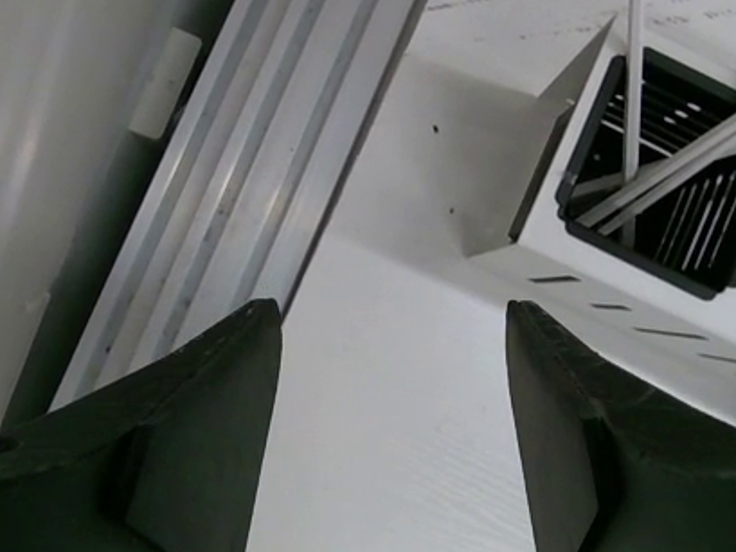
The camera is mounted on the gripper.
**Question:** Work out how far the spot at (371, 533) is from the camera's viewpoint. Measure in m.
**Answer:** 0.396

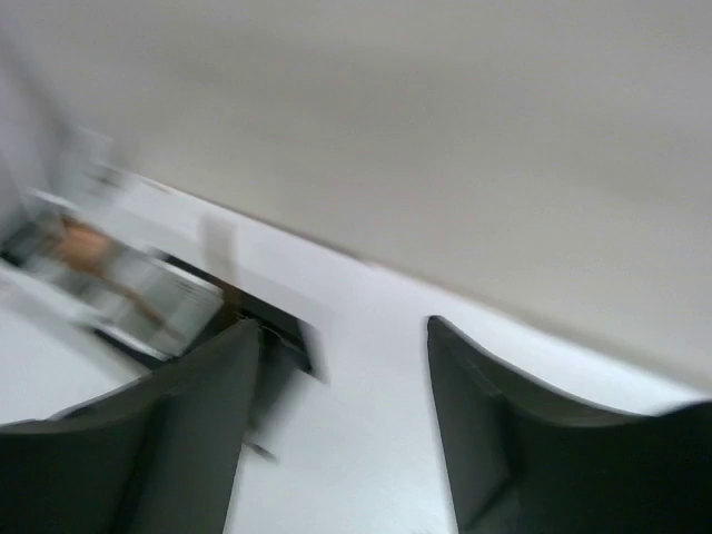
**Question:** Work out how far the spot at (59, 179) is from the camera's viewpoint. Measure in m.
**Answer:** 0.693

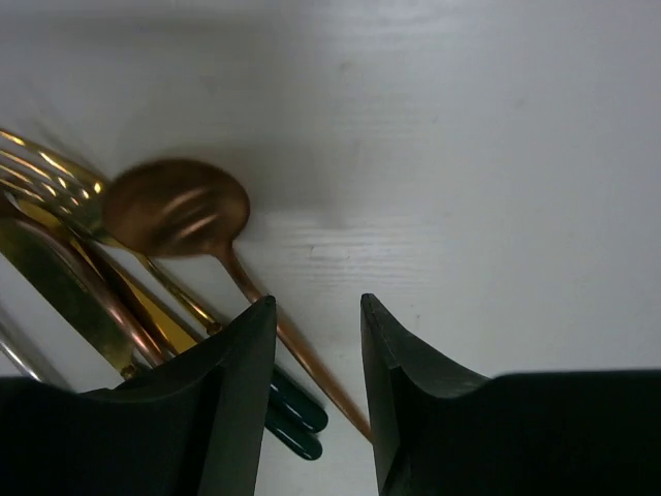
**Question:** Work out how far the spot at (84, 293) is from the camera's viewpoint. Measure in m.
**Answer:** 0.169

